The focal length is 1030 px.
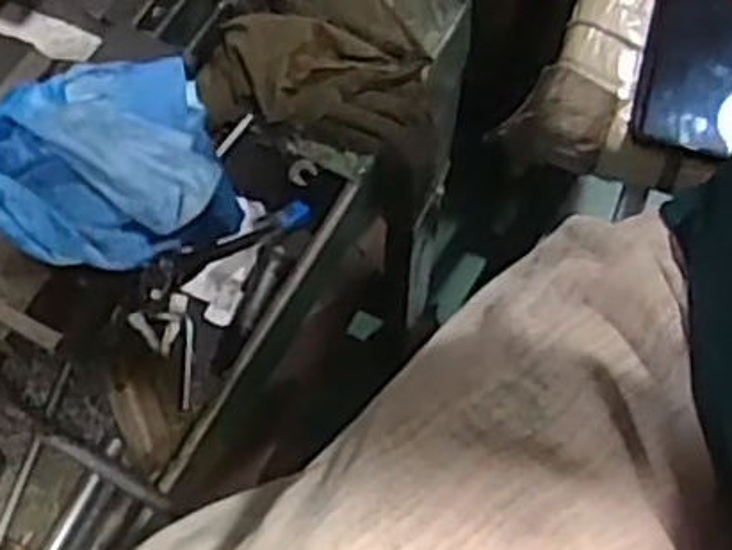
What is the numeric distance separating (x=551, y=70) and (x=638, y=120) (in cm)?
7.3

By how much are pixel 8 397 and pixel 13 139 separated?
145 mm

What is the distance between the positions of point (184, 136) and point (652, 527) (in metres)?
0.265

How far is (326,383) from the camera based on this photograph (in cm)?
127.3

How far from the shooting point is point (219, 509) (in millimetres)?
484

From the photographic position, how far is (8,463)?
24.49 inches

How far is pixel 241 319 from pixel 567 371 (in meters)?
0.291

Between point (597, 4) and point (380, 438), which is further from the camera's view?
point (597, 4)

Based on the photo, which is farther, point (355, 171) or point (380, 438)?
point (355, 171)

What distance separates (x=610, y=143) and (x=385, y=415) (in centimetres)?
36.8

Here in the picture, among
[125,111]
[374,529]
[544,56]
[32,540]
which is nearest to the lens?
[374,529]

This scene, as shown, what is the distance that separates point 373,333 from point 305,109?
27.16 inches

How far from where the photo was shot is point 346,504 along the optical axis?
38.8 cm

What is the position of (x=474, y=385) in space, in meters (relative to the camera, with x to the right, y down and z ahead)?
(0.046, 0.047, 0.433)

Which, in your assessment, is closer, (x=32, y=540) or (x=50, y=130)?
(x=50, y=130)

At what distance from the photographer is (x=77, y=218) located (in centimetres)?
45.1

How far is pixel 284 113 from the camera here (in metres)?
0.676

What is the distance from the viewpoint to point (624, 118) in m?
0.723

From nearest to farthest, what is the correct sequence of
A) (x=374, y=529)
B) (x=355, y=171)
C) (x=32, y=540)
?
(x=374, y=529), (x=32, y=540), (x=355, y=171)

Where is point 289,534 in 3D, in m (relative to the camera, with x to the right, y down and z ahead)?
(-0.029, 0.098, 0.388)

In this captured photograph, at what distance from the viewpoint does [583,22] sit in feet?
2.478

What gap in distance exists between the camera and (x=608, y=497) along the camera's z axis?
39.6cm

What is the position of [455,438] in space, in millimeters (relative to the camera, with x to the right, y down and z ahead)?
(36, 65, 410)
